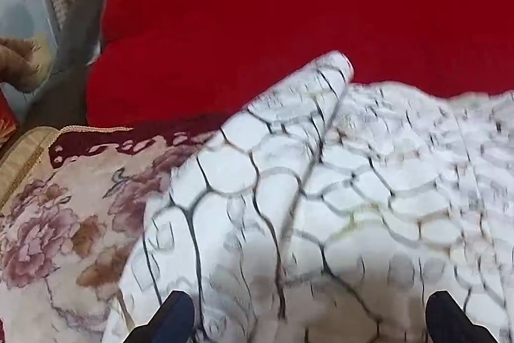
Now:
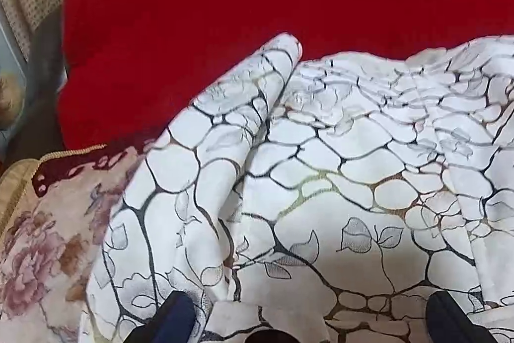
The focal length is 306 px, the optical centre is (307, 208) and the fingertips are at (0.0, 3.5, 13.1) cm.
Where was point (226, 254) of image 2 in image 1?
[275, 269]
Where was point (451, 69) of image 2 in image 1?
[493, 118]
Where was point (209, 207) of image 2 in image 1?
[273, 218]
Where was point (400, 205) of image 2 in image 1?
[445, 238]
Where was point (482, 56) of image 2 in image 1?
out of view
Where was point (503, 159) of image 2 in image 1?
out of view
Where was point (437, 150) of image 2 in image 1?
[477, 197]
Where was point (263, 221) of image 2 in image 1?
[313, 241]
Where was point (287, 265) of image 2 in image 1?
[332, 289]
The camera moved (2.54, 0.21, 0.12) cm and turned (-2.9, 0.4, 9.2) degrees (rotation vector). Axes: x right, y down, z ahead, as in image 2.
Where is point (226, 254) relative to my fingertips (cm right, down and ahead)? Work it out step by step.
Same point in image 1: (275, 269)
Lens distortion: small
Corrected for the turn = (275, 269) rotated by (2.9, -0.4, -9.2) degrees = (282, 258)
Shift in x = 282 − 226 = 56 px
Pixels from centre = 282 − 307 = -25 px
Depth = (focal length × move right − pixels from centre × move ahead) ÷ shift = (306 × 2.54 − (-25) × 0.12) ÷ 56 = (777.24 − (-3)) ÷ 56 = 780.24 ÷ 56 = 13.9 cm
Right of the camera ≈ -3.8 cm
Down from the camera ≈ 2.2 cm
From the fingertips = (right, down, depth) − fingertips = (-3.8, 2.2, 13.9) − (0.0, 3.5, 13.1) = (-3.8, -1.3, 0.8) cm
Between the fingers? maybe
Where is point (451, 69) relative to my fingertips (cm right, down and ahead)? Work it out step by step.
Same point in image 1: (493, 118)
Lens distortion: too large to triangulate
Estimated depth ≈ 22.3 cm
Right of the camera ≈ 12.3 cm
Down from the camera ≈ -11.9 cm
From the fingertips = (right, down, depth) − fingertips = (12.3, -11.9, 22.3) − (0.0, 3.5, 13.1) = (12.3, -15.4, 9.2) cm
Between the fingers? no
